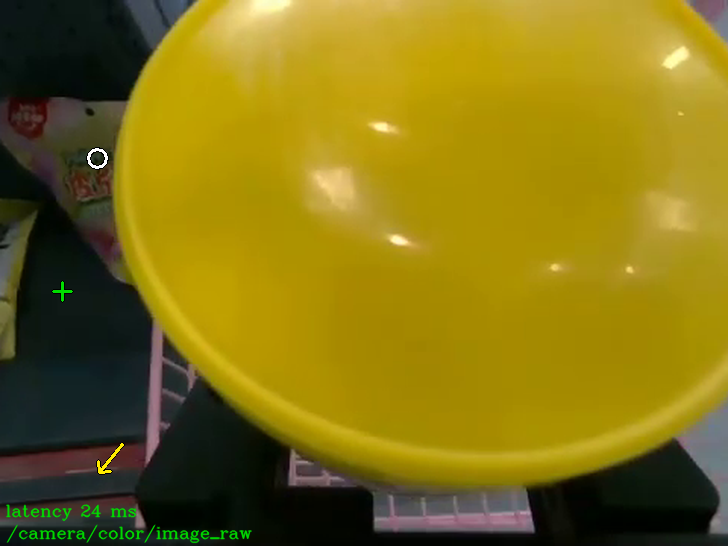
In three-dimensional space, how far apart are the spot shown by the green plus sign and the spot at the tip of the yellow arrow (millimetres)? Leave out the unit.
198
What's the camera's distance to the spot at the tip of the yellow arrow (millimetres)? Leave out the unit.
507
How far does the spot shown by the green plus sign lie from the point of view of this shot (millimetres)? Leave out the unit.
547
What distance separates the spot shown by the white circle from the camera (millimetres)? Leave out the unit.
427
